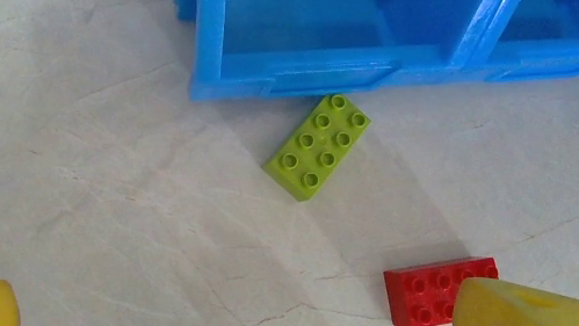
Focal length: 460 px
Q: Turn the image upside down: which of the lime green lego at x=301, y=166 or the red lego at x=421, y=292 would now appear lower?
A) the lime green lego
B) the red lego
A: A
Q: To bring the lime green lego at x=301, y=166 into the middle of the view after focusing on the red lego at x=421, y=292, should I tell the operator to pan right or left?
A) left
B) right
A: A
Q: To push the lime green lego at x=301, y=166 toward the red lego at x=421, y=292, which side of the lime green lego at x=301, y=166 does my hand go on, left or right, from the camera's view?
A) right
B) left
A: B
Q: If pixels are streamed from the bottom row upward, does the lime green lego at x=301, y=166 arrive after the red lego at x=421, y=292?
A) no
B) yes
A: B
